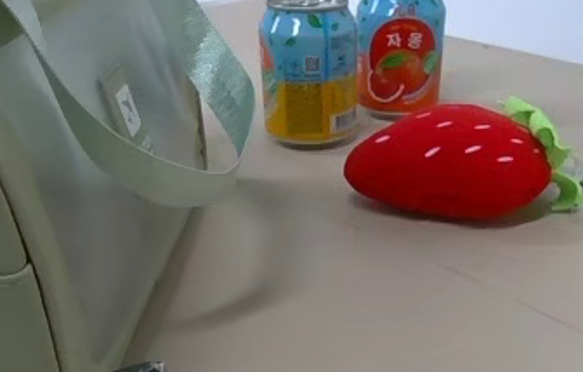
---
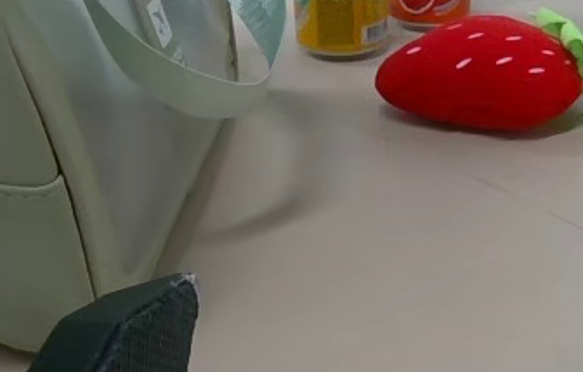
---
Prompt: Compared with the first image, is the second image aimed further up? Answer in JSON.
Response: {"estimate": "no"}

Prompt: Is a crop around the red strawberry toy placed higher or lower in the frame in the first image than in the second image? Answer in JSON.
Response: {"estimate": "lower"}

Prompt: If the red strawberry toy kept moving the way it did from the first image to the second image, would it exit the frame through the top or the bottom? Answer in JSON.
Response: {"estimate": "the top"}

